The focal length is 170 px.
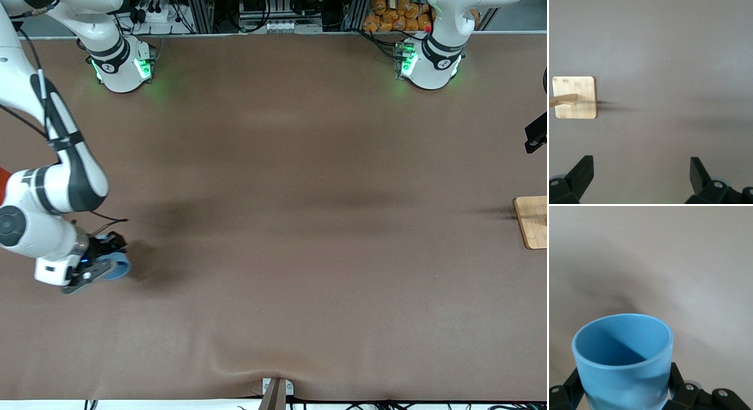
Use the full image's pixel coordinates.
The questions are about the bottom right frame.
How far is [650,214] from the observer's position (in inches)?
8.62

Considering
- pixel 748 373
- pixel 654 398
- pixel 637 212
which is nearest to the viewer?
pixel 654 398

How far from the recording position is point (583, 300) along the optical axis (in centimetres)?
23.4

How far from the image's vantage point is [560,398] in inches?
3.78

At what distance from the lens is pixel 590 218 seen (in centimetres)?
22.0

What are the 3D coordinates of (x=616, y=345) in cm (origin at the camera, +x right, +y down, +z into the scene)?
(-3.4, 3.7, 16.0)

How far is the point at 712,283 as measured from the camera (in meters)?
0.228

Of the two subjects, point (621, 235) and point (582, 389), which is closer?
point (582, 389)

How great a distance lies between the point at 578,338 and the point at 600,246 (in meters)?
0.149

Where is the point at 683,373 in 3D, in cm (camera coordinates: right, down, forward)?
(4.7, 9.6, 24.4)

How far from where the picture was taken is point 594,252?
0.226 m

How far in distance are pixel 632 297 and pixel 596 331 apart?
3.86 inches

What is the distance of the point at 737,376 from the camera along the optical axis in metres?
0.243

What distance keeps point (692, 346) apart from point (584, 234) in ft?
0.723

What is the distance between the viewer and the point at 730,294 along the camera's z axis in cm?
23.0

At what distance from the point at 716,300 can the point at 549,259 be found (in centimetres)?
24.5

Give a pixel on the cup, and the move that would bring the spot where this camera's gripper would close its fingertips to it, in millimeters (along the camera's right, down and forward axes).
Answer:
(624, 369), offset (8, -25, -68)

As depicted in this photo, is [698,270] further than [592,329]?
Yes
